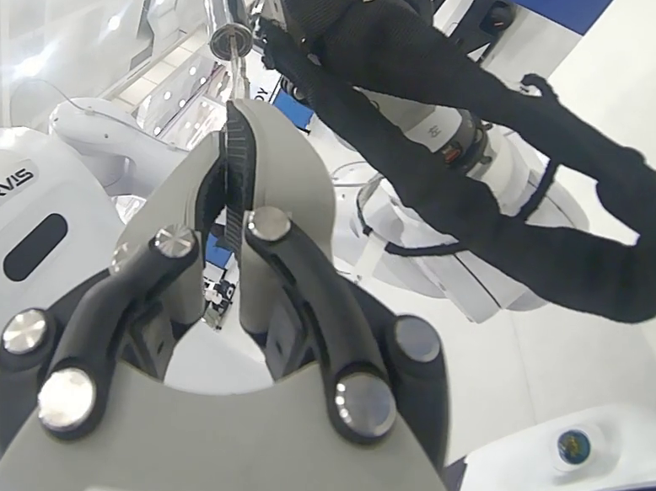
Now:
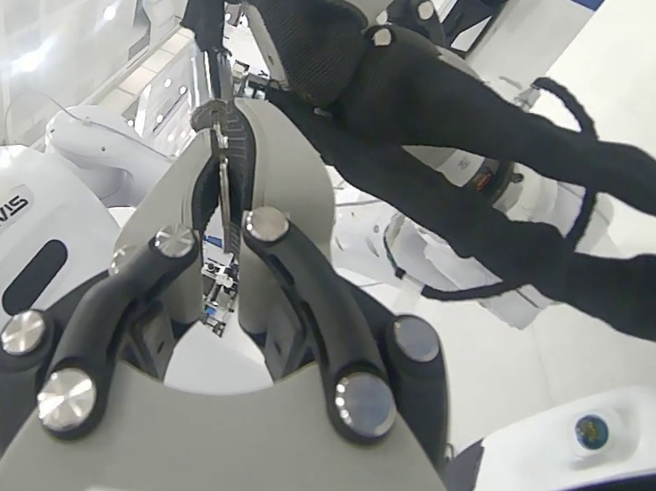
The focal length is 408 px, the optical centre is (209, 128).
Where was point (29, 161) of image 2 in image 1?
[33, 141]
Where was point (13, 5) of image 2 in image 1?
[19, 9]
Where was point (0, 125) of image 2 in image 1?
out of view
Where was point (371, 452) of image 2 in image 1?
on the gripper
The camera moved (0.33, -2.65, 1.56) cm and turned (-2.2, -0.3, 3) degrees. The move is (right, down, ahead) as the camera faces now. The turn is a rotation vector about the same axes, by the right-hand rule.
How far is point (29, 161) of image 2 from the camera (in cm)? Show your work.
In image 1: (33, 141)
Lens distortion: small
With the camera's turn undone = (33, 141) rotated by (2.2, 0.3, -3) degrees = (36, 134)
Disparity in y = 134 - 161 = -27 px
Pixels from centre = 134 - 128 = 6 px
Depth = (focal length × move down - pixels from centre × move ahead) / disparity = (408 × (-2.65) - 6 × 1.56) / (-27) = (-1081.2 - 9.36) / (-27) = -1090.56 / (-27) = 40.4 cm
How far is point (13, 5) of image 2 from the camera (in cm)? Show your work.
In image 1: (19, 9)
Lens distortion: too large to triangulate
Estimated depth ≈ 388.9 cm
